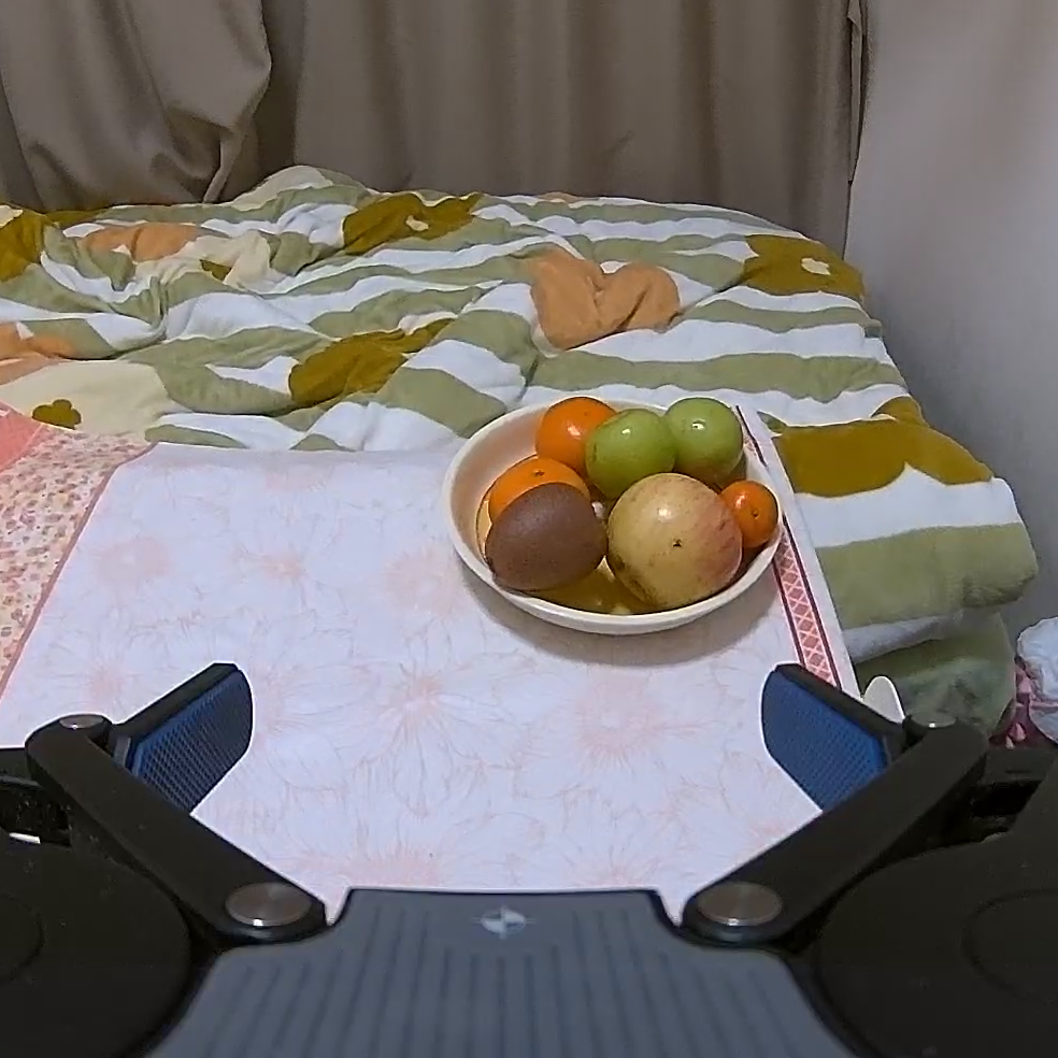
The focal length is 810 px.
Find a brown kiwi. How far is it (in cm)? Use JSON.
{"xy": [545, 541], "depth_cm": 40.5}
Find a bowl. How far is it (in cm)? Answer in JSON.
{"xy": [605, 609], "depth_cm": 42.7}
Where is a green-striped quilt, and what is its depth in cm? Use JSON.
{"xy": [318, 308], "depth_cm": 111.5}
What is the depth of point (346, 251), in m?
1.28
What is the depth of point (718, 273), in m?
1.14
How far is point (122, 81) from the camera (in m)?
1.29
